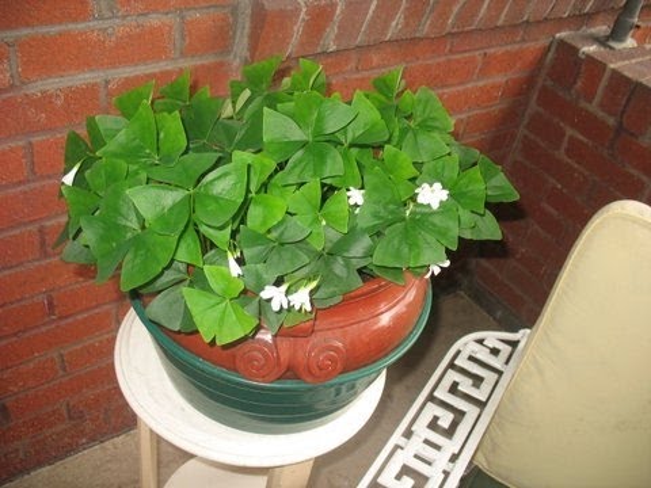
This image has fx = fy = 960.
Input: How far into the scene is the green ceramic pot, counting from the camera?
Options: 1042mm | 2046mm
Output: 1042mm
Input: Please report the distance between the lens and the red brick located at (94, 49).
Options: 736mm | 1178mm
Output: 1178mm
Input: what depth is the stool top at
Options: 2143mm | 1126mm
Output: 1126mm
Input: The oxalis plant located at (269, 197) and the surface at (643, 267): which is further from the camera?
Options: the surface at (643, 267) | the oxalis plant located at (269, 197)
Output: the surface at (643, 267)
